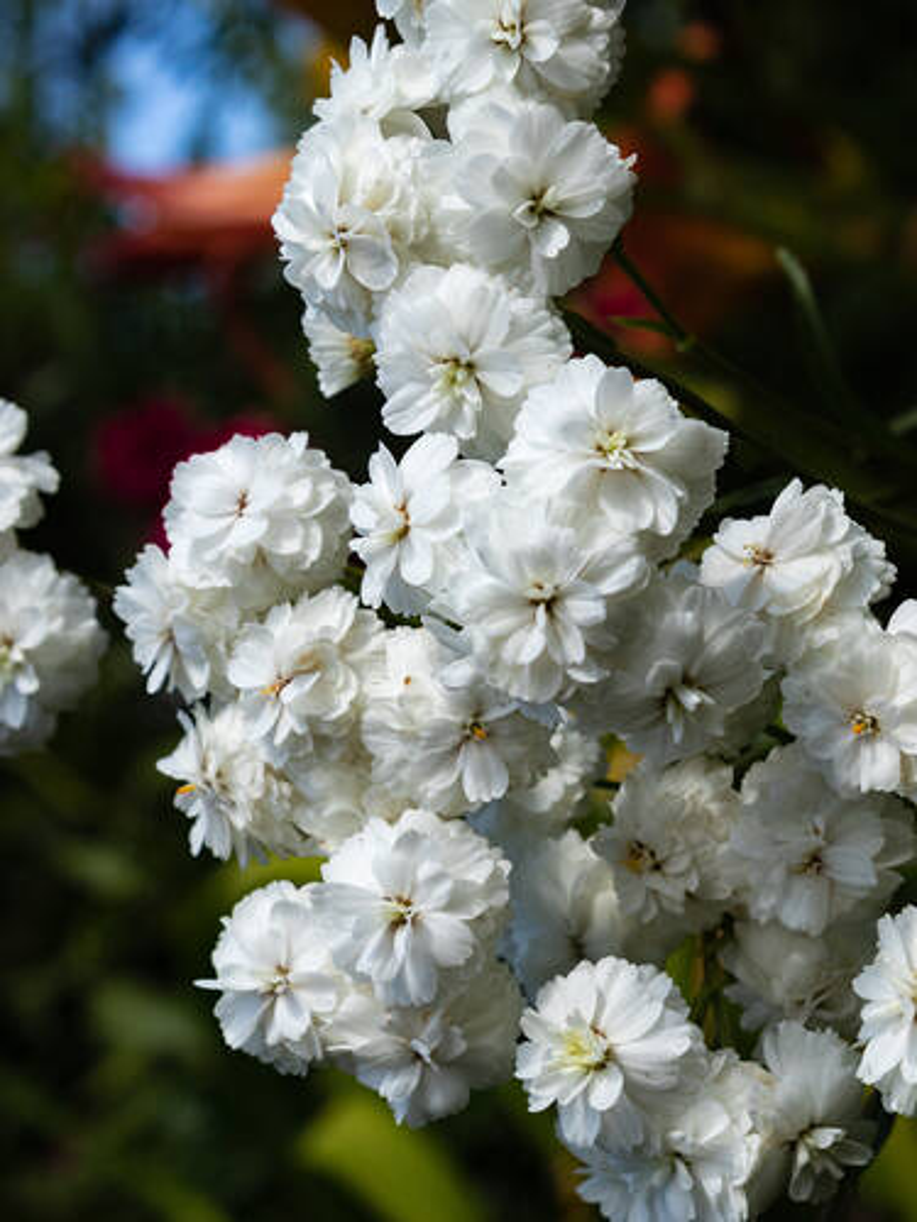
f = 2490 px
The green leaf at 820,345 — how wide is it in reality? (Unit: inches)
Around 0.1 in

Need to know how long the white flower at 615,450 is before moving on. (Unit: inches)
Around 0.6 in

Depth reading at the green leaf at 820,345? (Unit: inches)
Around 9.0 in

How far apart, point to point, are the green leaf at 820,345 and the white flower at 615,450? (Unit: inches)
Around 2.3 in

